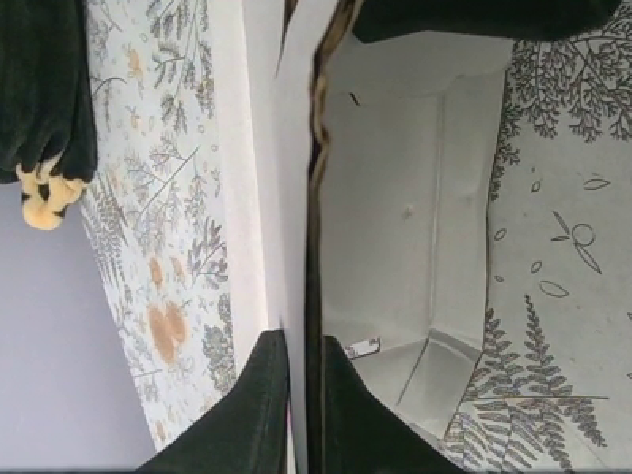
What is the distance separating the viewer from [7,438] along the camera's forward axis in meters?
0.60

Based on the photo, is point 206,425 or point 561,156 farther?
point 561,156

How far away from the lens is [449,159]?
21.3 cm

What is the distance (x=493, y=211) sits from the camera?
0.21m

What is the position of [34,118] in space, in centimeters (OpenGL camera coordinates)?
(-20.5, 8.6, -49.8)

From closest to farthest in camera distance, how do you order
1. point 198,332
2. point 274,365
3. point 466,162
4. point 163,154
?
point 274,365 → point 466,162 → point 163,154 → point 198,332

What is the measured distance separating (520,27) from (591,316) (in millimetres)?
115

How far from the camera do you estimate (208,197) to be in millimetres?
379

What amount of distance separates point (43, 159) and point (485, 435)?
428mm

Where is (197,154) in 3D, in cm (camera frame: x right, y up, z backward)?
(-6.5, 4.5, -37.7)

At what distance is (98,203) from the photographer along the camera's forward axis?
553 millimetres

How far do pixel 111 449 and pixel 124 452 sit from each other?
12mm

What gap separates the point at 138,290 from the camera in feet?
1.74

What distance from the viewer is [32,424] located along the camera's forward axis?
0.61 metres

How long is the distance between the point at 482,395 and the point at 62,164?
0.41 meters

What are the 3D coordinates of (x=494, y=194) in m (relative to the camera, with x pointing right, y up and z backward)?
(0.055, 0.013, -0.209)

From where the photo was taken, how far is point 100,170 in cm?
53.1

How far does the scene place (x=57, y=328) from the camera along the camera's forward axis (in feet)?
2.07

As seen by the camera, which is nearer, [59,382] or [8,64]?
[8,64]

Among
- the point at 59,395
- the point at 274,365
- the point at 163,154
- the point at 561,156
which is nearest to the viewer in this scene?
the point at 274,365

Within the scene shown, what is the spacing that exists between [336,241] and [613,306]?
0.269 ft

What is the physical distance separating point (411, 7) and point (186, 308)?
0.35m

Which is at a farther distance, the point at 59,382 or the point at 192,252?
the point at 59,382
